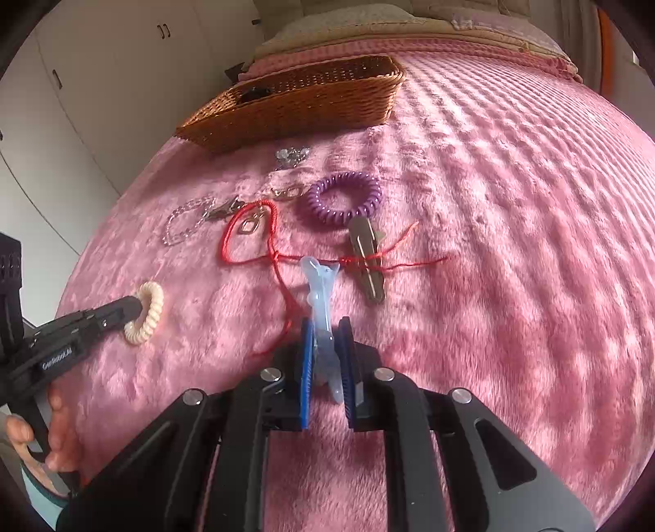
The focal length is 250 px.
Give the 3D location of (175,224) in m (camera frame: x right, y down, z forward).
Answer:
(-0.148, -0.041, 0.216)

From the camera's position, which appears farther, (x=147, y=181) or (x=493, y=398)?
(x=147, y=181)

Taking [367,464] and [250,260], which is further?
[250,260]

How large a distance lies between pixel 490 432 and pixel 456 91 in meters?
0.424

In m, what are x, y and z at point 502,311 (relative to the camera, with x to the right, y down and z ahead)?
(0.089, 0.023, 0.103)

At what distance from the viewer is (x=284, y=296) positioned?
0.457 feet

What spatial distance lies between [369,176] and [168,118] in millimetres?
1496

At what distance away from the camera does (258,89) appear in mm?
272

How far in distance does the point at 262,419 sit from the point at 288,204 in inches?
6.14

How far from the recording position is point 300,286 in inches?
5.54

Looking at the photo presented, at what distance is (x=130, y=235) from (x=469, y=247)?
338 millimetres

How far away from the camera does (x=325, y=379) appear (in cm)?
10.6

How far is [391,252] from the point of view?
14.1 centimetres

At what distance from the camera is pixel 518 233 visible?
12.5 cm

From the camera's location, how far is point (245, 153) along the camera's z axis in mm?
267

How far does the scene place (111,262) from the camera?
0.715 feet

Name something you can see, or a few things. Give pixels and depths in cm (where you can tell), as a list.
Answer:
- red cord bracelet (246,237)
- purple spiral tie (346,199)
- wicker basket (295,104): 21.1 cm
- metal hair clip (367,258): 14.0 cm
- pale blue hair clip (317,282): 12.8 cm

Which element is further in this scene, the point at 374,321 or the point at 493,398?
the point at 374,321
